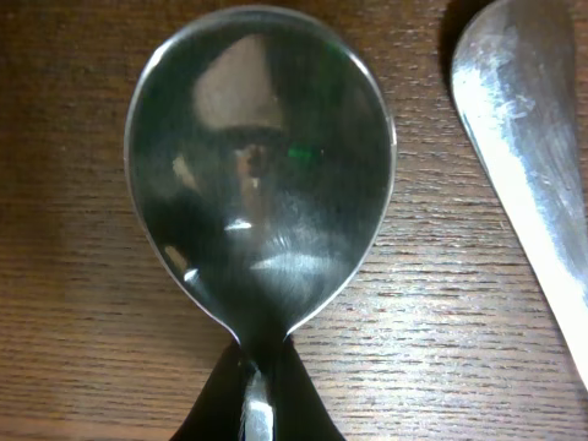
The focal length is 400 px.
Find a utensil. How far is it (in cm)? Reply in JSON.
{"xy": [259, 129], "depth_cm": 7.1}
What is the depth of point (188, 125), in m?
0.071
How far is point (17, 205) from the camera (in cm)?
7.9
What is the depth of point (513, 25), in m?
0.063
